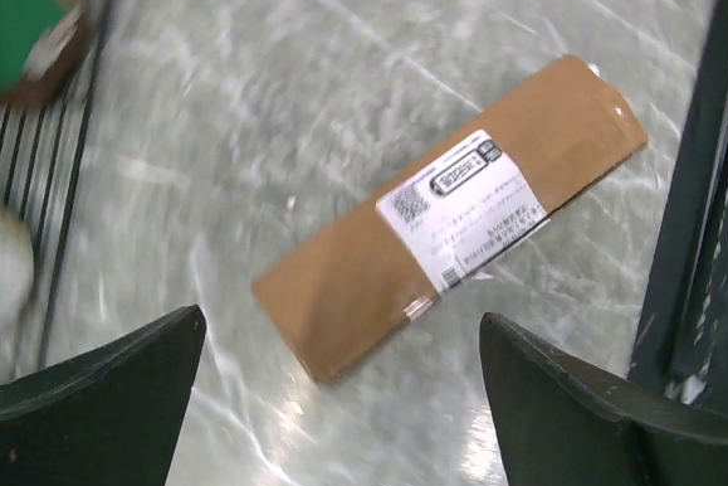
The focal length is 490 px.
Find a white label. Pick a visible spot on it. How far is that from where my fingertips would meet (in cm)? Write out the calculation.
Where the fingertips would meet: pixel (339, 323), depth ≈ 14.9 cm
White label: pixel (463, 205), depth ≈ 26.8 cm
Forward = object depth - fingertip depth = 26.8 - 14.9 = 11.9 cm
Right of the fingertips ≈ 6.3 cm
Down from the fingertips ≈ -5.0 cm
Distance = √(forward² + right² + down²) = √(11.9² + 6.3² + (-5.0)²) = 14.4 cm
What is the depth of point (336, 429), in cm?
32.8
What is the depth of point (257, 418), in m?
0.331
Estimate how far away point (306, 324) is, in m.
0.261
